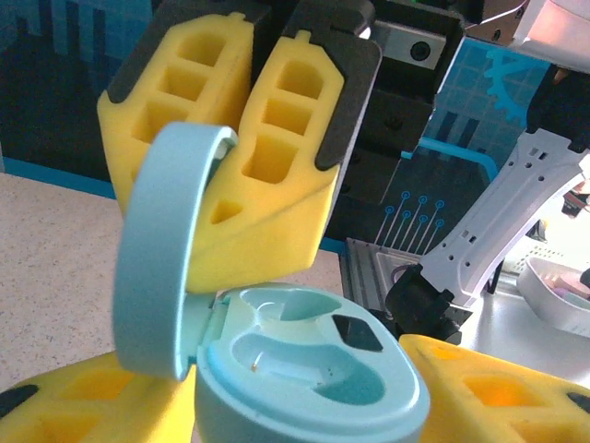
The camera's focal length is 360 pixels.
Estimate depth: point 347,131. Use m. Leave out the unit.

0.077

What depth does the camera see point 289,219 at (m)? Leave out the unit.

0.073

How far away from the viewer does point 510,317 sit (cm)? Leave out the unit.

66.5

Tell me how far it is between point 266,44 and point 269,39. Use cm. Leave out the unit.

0.3

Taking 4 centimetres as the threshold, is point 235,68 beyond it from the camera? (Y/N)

Y

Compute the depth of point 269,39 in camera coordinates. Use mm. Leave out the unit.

103

